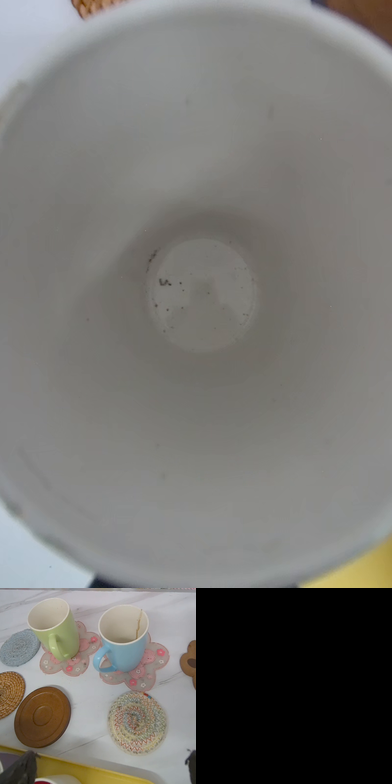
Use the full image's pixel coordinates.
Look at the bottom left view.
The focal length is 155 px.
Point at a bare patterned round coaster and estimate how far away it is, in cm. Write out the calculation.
Position in the image: (136, 720)
Opposite edges: (116, 743), (157, 702)
Size in pixels = sqrt((157 - 116)^2 + (743 - 702)^2) = 58 px
Physical size ≈ 10.1 cm
Distance from the camera = focal length * physical size / size in pixels = 155 * 10.1 / 58 = 27.0 cm
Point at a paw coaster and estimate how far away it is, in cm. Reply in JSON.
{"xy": [188, 660], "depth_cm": 31.7}
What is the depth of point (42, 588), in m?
0.544
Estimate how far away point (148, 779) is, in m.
0.227
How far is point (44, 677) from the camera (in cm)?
35.1
